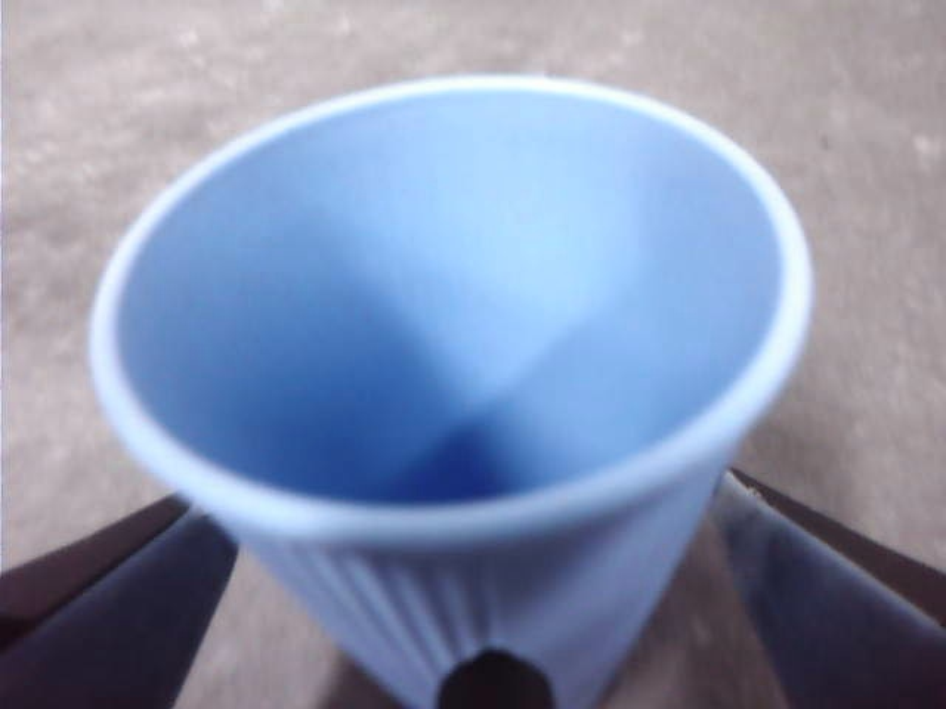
For the fingertips to be even with the cup at 454,336, the arm must advance 1.5 cm.
Centering the claw on the cup at 454,336 means moving it 0.6 cm to the left and 2.5 cm up.
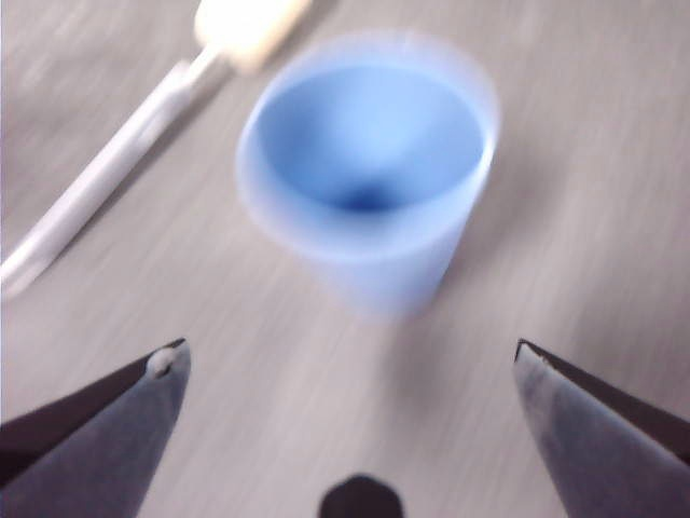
For the fingertips to be even with the cup at 368,142, the arm must advance 10.0 cm.
Centering the claw on the handle at 99,178 means moving it 15.1 cm to the left and 1.1 cm up.
